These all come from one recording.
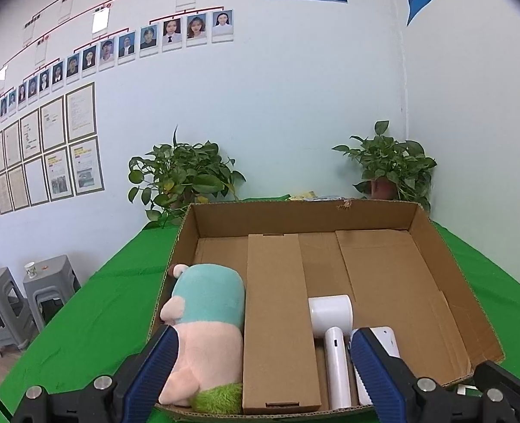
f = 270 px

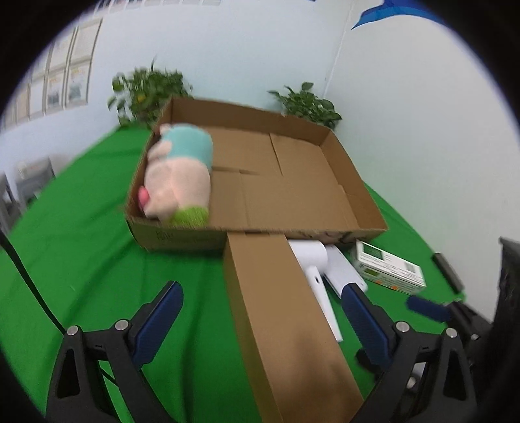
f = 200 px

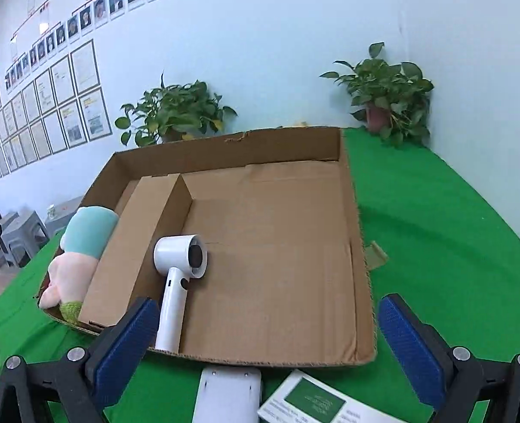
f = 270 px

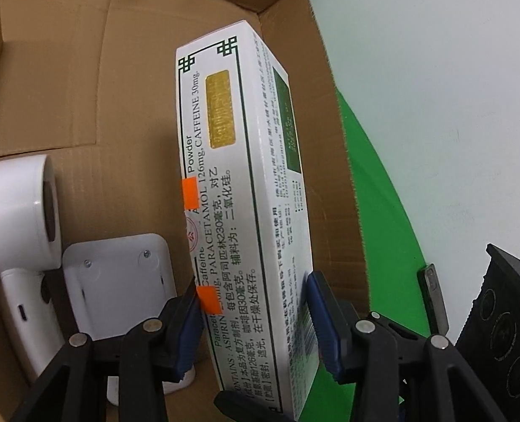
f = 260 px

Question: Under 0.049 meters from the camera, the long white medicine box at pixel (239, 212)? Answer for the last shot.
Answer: Nope

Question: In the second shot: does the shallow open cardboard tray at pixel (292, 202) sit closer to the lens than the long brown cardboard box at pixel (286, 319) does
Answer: Nope

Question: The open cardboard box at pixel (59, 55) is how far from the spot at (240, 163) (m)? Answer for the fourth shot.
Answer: My estimate is 0.17 meters.

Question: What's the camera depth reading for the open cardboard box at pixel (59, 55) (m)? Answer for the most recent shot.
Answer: Depth: 0.12 meters.

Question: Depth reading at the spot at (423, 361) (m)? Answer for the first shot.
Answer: The spot at (423, 361) sits about 0.30 meters away.

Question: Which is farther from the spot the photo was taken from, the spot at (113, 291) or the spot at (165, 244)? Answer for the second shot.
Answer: The spot at (165, 244) is deeper.

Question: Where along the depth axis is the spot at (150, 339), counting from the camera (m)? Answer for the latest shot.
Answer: Its depth is about 0.07 meters.

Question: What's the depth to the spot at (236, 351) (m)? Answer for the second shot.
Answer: Roughly 0.19 meters from the viewpoint.

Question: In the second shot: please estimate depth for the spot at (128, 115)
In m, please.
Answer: Maybe 0.77 meters.

